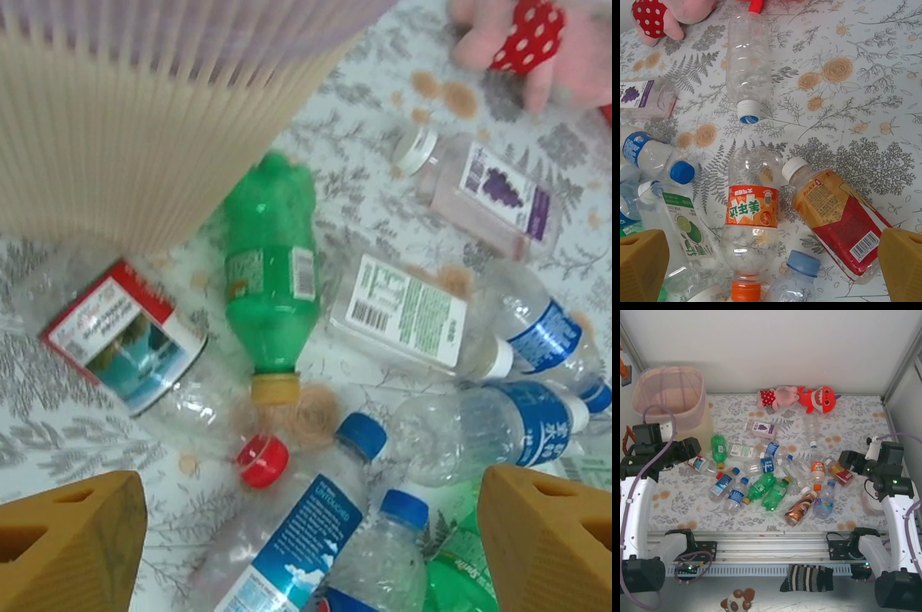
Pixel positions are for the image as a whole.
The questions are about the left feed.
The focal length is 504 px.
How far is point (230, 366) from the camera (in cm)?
33.5
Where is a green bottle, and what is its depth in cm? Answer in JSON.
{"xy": [268, 274], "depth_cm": 30.0}
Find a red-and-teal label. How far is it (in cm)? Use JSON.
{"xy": [129, 338], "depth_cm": 25.2}
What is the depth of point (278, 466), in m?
0.299
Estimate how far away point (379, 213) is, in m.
0.416
